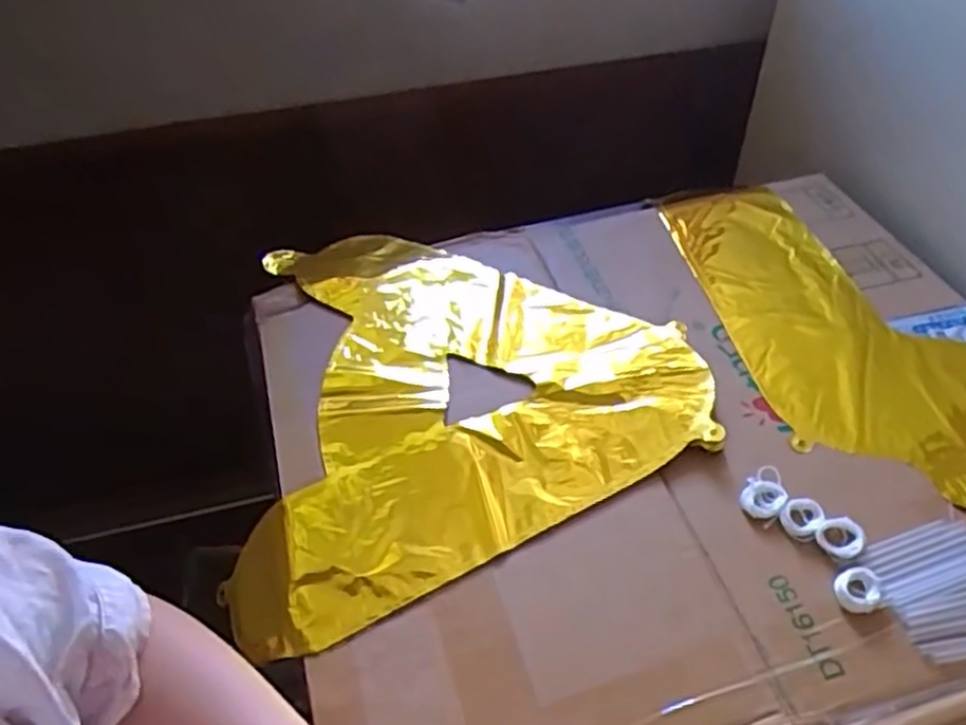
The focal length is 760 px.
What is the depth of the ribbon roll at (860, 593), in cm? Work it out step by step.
Edge pixels: (833, 590), (881, 590)
Real size ≈ 2.8 cm
Apparent size = 881 - 833 = 48 px
Depth = focal length * real size / apparent size = 760 * 2.8 / 48 = 44.3 cm
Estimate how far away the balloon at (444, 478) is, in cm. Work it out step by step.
Edge pixels: (242, 650), (681, 326)
Real size ≈ 41.9 cm
Apparent size = sqrt((681 - 242)^2 + (650 - 326)^2) = 546 px
Depth = focal length * real size / apparent size = 760 * 41.9 / 546 = 58.3 cm
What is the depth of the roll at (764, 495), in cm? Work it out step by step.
Edge pixels: (777, 469), (748, 516)
Real size ≈ 3.6 cm
Apparent size = sqrt((777 - 748)^2 + (516 - 469)^2) = 55 px
Depth = focal length * real size / apparent size = 760 * 3.6 / 55 = 49.7 cm
